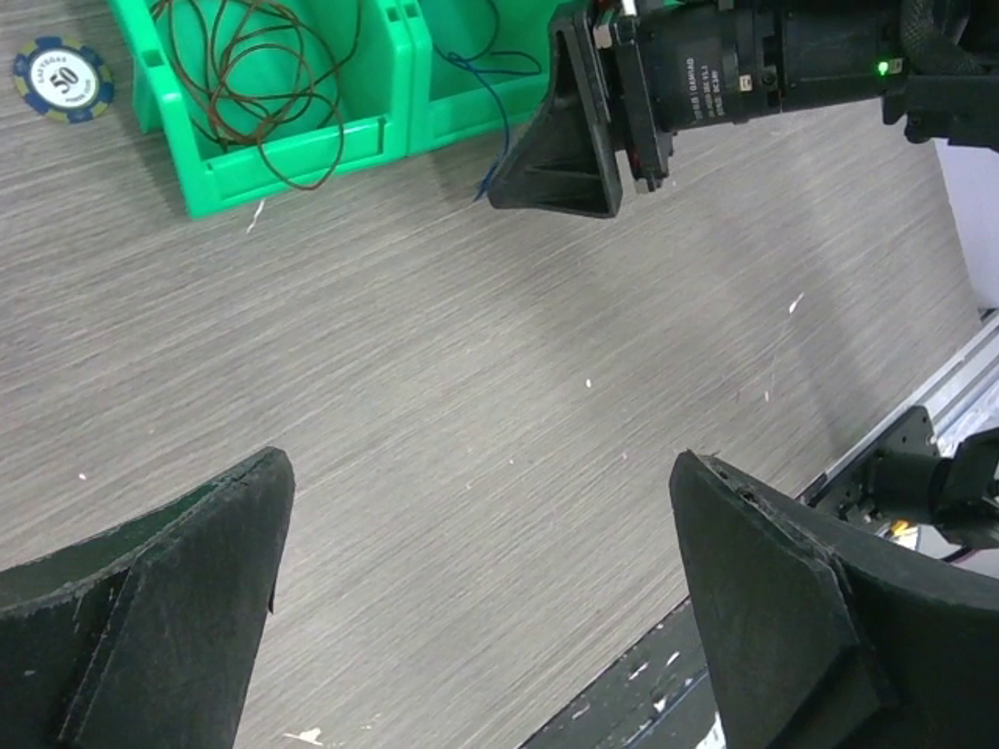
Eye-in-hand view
**Question:** Which way to the blue-and-white poker chip near (60, 70) from the tool tip, left or right? Answer in a sentence.
**Answer:** Compared with the jaws, the blue-and-white poker chip near (60, 70) is off to the left.

**Question:** The green plastic divided bin near (225, 180) is on the left or the right of the end effector? Answer in a sentence.
**Answer:** The green plastic divided bin near (225, 180) is positioned to the gripper's left.

**Question:** How far ahead along the tool axis is the blue-and-white poker chip near (60, 70) from the TCP, in inches? Answer in a sentence.
**Answer:** Projected onto the approach axis, the distance from the fingertips to the blue-and-white poker chip near (60, 70) comes to 9.3 in.

**Question:** Distance of the green plastic divided bin near (225, 180) from the lens, in inches? Answer in a sentence.
**Answer:** The green plastic divided bin near (225, 180) has a depth from the camera of 12.7 in.

